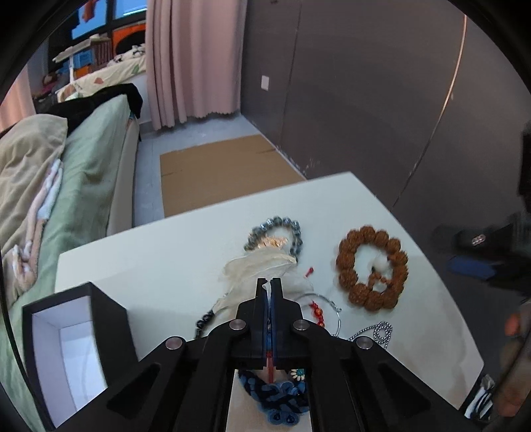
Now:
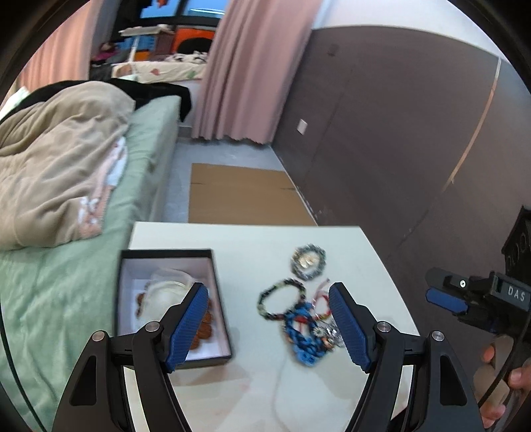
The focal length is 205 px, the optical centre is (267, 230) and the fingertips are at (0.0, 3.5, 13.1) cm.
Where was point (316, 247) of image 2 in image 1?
[284, 219]
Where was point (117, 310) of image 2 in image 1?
[35, 377]
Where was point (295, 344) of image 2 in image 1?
[257, 402]
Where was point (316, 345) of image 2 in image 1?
[297, 394]
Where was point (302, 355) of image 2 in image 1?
[272, 417]
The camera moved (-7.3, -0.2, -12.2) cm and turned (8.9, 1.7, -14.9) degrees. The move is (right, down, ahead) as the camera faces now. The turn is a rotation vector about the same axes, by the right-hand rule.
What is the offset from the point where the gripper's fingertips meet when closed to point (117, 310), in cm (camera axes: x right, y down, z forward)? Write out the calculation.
Same point in image 1: (35, 377)
Lens distortion: too large to triangulate
Depth ≈ 13.8 cm
Right of the camera ≈ -13.5 cm
Down from the camera ≈ 7.2 cm
Offset = (right, down, depth) − fingertips = (-13.5, 7.2, 13.8) − (0.0, 3.5, 13.1) = (-13.5, 3.7, 0.7) cm
Would the fingertips close on that exact spot? no
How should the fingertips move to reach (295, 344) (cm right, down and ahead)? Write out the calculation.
Same point in image 1: (257, 402)
Lens distortion: too large to triangulate
Depth ≈ 20.6 cm
Right of the camera ≈ 3.2 cm
Down from the camera ≈ 12.9 cm
Offset = (right, down, depth) − fingertips = (3.2, 12.9, 20.6) − (0.0, 3.5, 13.1) = (3.2, 9.4, 7.5) cm
Would the fingertips close on that exact spot? no
